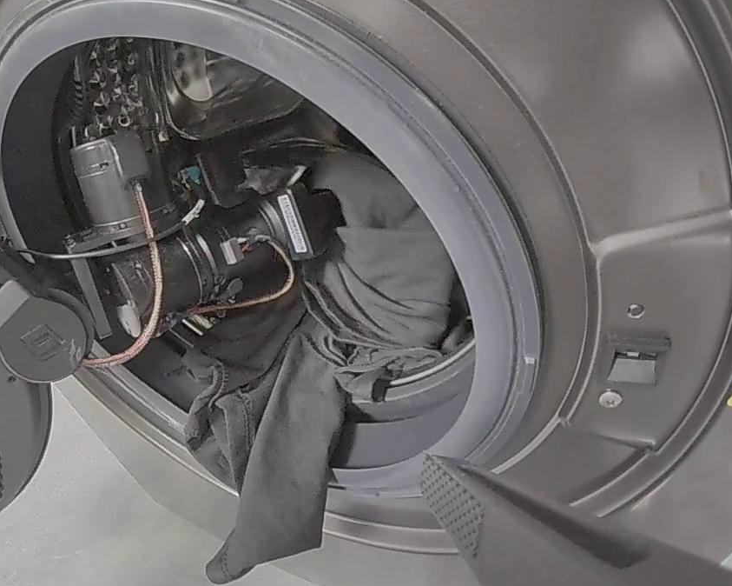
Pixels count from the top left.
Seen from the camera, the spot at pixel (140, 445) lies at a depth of 16.7 inches.
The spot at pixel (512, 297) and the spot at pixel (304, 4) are 4.2 inches apart.
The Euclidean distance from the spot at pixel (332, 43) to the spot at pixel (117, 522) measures 28.6 inches.
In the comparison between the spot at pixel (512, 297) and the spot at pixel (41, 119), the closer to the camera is the spot at pixel (512, 297).
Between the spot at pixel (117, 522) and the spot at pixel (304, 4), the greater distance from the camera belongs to the spot at pixel (117, 522).
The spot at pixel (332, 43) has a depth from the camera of 4.3 inches.
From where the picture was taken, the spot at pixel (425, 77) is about 4.5 inches away.
